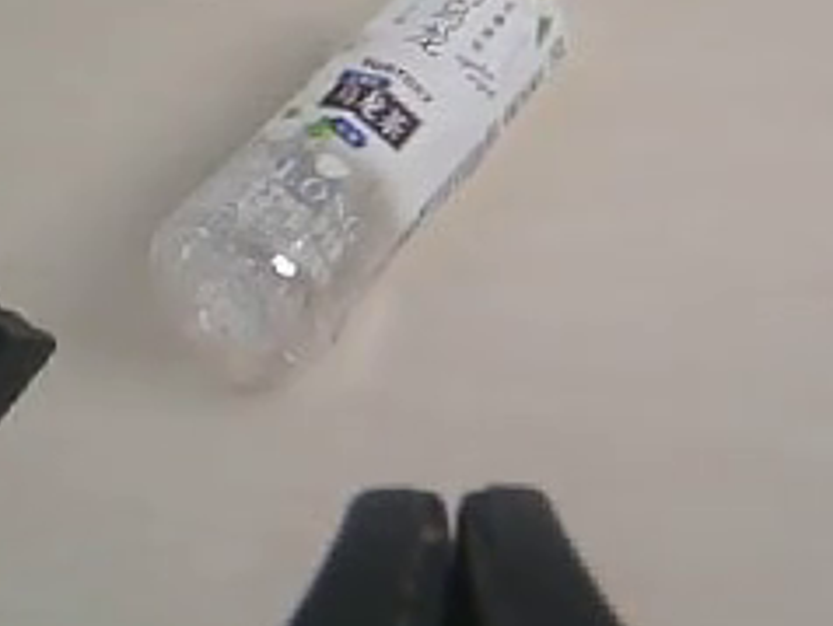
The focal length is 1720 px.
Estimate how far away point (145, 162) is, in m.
0.632
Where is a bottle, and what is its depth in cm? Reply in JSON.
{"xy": [264, 257], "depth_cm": 51.0}
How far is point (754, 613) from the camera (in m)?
0.458
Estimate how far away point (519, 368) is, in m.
0.532
